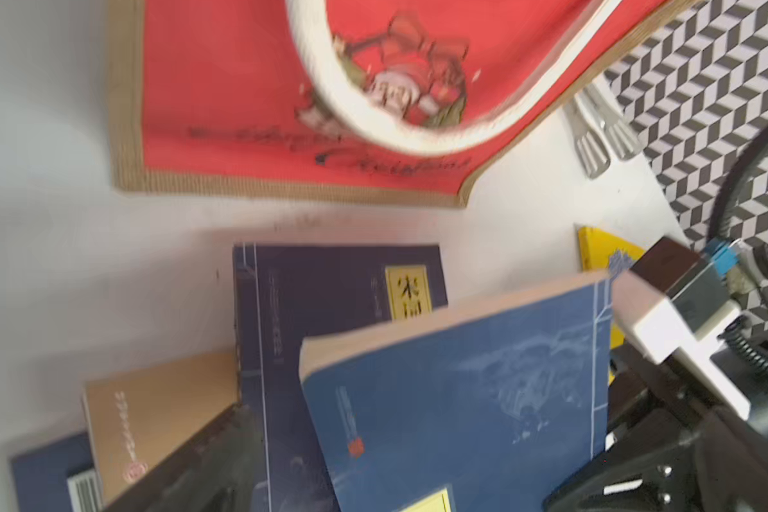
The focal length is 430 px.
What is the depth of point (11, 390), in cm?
20.3
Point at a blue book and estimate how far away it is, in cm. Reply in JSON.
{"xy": [458, 400], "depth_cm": 18.5}
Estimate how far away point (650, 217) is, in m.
0.661
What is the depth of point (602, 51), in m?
0.257
